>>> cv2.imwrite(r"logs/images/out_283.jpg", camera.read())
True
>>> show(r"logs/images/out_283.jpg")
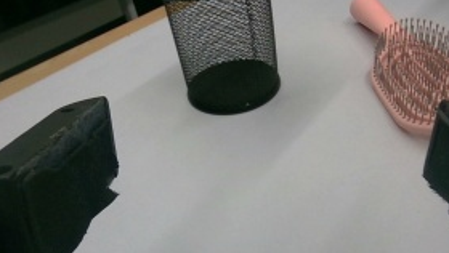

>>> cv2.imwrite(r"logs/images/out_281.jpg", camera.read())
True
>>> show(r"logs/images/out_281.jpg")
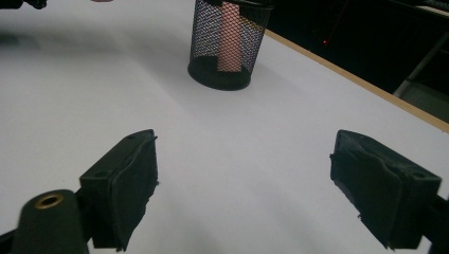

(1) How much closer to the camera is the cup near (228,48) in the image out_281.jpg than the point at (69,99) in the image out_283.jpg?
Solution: 4.1 inches
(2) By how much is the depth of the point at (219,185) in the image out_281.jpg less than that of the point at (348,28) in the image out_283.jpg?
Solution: 8.0 inches
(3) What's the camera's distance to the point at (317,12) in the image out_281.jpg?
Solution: ~58.0 inches
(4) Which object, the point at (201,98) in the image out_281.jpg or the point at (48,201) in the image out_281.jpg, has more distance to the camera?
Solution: the point at (201,98) in the image out_281.jpg
